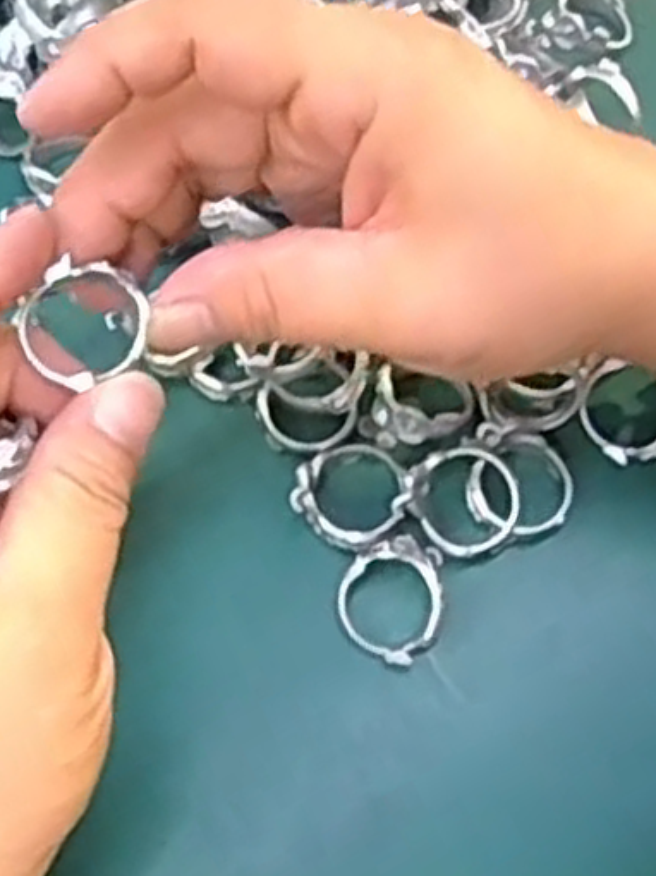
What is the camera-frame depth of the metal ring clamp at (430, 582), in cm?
28.8
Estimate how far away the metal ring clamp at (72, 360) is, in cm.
24.4
